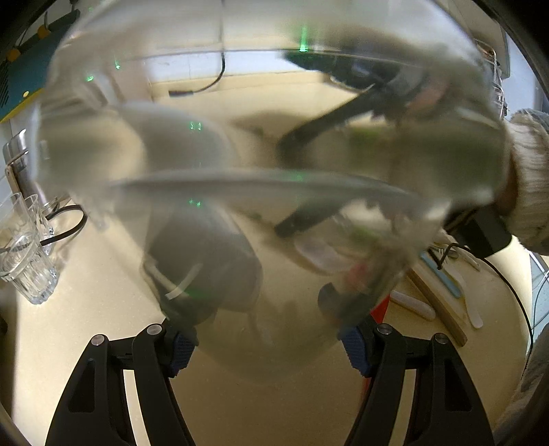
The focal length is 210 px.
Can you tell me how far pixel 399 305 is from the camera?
0.500 ft

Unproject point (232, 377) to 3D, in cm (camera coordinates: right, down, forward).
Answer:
(-2.5, 9.4, 11.2)

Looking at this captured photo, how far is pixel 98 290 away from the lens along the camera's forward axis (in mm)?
147

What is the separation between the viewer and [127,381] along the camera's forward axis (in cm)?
9.3

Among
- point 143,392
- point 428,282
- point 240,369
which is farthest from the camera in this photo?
point 428,282

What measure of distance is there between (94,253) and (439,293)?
14.77 inches

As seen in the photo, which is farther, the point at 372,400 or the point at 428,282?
the point at 428,282

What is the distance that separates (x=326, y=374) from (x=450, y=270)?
189 mm

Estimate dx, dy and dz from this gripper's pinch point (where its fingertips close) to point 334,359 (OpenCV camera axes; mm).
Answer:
(44, 52, -9)

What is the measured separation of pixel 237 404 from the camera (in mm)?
98

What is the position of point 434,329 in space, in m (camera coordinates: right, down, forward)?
(0.144, 0.085, 0.128)

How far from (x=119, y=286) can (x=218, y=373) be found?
0.12 m

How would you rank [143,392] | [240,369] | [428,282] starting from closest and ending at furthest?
[143,392] < [240,369] < [428,282]

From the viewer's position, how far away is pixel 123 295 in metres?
0.15

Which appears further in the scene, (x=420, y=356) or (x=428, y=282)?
(x=428, y=282)

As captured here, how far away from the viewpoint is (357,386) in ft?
0.34

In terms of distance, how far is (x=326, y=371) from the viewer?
0.12 meters

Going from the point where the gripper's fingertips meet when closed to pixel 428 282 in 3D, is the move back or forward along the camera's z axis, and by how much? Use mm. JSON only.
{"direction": "forward", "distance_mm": 34}

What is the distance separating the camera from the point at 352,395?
100 mm

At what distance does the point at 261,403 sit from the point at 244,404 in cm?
1.1

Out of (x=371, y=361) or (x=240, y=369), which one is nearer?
(x=371, y=361)

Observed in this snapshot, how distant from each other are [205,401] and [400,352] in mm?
116

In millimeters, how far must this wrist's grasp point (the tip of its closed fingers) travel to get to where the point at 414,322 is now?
129

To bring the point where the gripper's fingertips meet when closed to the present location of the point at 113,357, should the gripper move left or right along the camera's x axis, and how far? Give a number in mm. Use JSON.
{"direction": "left", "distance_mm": 60}

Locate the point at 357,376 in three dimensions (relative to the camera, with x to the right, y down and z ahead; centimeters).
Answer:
(5.9, 9.8, 11.0)

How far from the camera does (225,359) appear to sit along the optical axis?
12.1 cm

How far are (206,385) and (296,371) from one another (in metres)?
0.06
